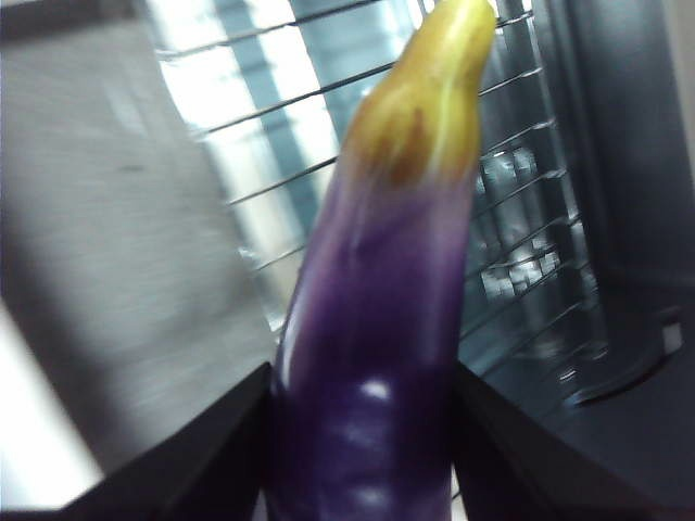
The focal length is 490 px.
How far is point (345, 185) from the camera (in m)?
0.09
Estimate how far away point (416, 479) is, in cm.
9.0
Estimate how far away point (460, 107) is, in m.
0.09
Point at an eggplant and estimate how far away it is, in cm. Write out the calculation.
Location: (375, 358)
Edge pixels: (306, 253), (463, 267)
Apparent size = √((463 − 306)² + (267 − 253)²) = 158 px
Physical size ≈ 3.0 cm
Depth = focal length × physical size / apparent size = 490 × 3.0 / 158 = 9.3 cm
